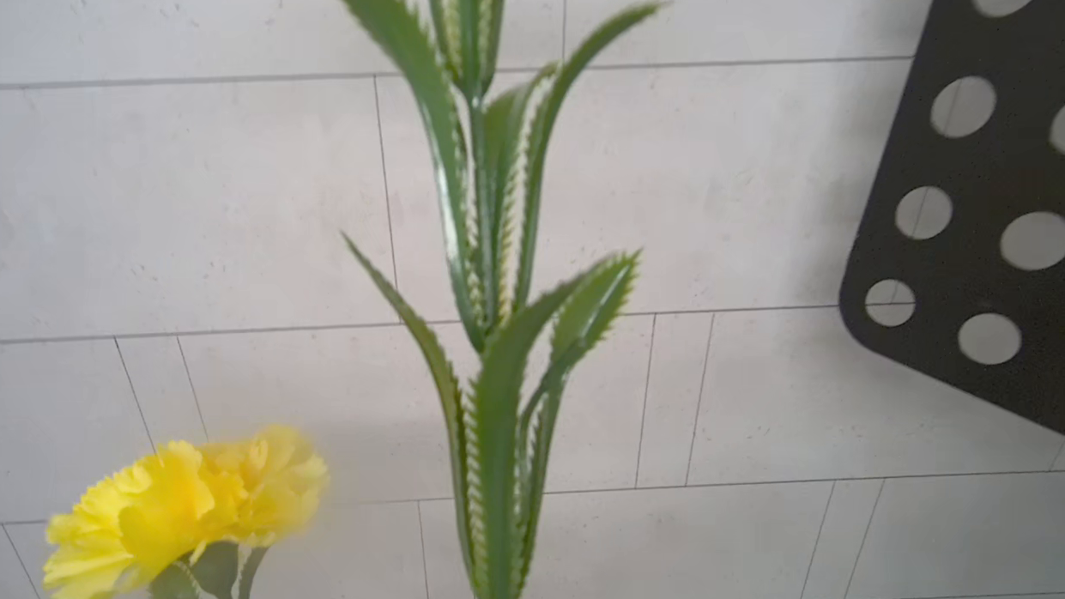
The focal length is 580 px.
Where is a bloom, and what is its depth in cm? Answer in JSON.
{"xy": [240, 492], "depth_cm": 14.9}
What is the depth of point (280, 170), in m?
0.30
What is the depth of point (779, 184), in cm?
31.7
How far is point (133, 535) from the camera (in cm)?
13.8
